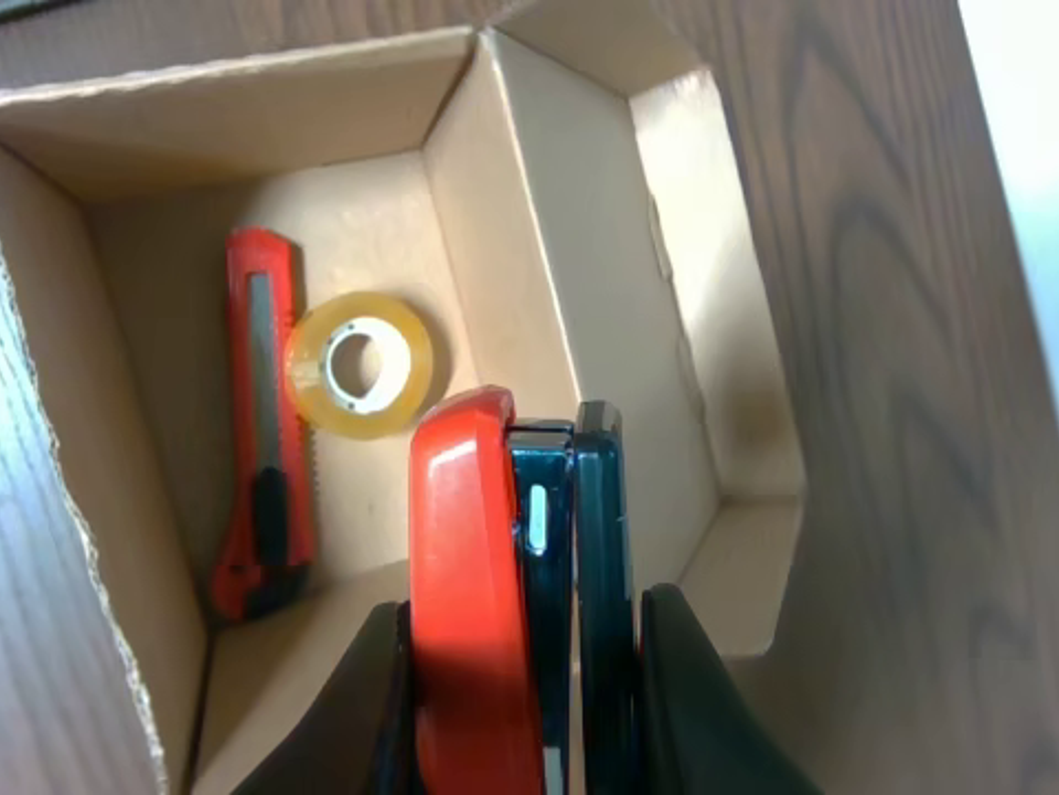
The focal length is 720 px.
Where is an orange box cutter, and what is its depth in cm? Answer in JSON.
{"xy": [477, 696], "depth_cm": 6.9}
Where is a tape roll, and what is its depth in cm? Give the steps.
Pixel: (369, 416)
Edges: (285, 365), (433, 365)
Size in the image = 433 − 285 = 148 px
Physical size ≈ 5.7 cm
Depth = focal length × physical size / size in the image = 720 × 5.7 / 148 = 27.7 cm
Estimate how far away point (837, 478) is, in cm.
36.6
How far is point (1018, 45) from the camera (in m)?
0.359
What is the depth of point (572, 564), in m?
0.079
